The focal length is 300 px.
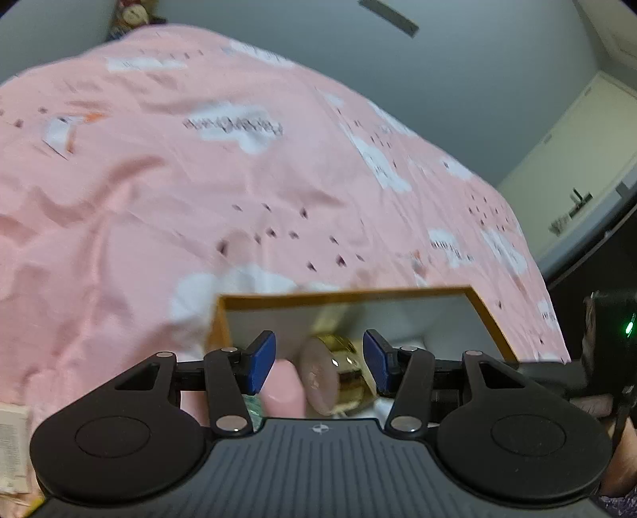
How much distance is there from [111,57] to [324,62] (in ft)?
5.033

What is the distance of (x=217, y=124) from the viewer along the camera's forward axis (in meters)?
0.445

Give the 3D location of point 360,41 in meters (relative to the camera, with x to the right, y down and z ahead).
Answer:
(0.263, -1.434, 1.485)

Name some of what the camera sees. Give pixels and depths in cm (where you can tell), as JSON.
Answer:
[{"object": "gold jar", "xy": [339, 375], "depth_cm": 22.9}, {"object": "pink quilt", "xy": [199, 179], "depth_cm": 35.4}, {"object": "pale cabinet", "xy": [577, 159]}, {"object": "grey wall", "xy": [458, 100], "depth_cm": 175.8}, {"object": "orange-rimmed box", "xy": [346, 294], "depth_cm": 24.3}]

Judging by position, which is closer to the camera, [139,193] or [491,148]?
[139,193]

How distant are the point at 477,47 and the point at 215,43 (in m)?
1.799

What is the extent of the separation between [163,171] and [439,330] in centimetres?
41.3

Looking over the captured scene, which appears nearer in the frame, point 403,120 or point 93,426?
point 93,426

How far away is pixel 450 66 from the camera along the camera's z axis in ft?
5.157

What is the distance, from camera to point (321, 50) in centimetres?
152.5

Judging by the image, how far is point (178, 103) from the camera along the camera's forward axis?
16.65 inches

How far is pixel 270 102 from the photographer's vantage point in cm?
48.6

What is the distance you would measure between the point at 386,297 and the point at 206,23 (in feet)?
6.614

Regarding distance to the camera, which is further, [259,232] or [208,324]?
[259,232]

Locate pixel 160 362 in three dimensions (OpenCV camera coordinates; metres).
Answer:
(-0.052, 0.031, 0.084)

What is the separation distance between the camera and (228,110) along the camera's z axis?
457 millimetres

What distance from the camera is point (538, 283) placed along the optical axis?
2.716ft

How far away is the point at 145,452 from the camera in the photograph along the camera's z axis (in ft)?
0.146
